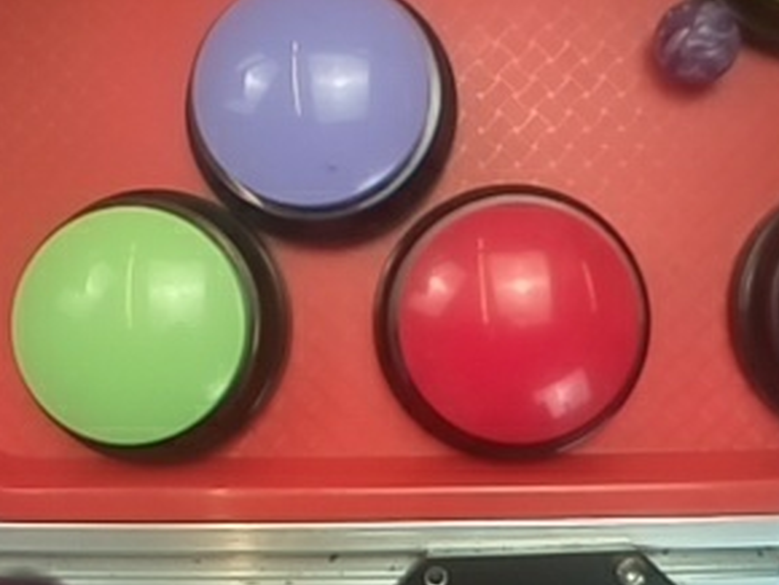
Which word should not go in the gap of 'in real life, the small shiny purple ball near x=694, y=44 is ___ than the purple button near x=323, y=95', bigger or smaller?
A) bigger
B) smaller
Answer: A
To shift a digital zoom from framing the purple button near x=323, y=95 to framing the small shiny purple ball near x=694, y=44, which horizontal direction must the view pan in the image, right or left?
A) right
B) left
Answer: A
Someone mistakenly called the bigger of these two the smaller one. Which did they call smaller, the small shiny purple ball near x=694, y=44 or the purple button near x=323, y=95?
A) the small shiny purple ball
B) the purple button
Answer: B
Would moving the gripper leftward in the image take it from the purple button near x=323, y=95 toward the small shiny purple ball near x=694, y=44?
A) no
B) yes
Answer: A
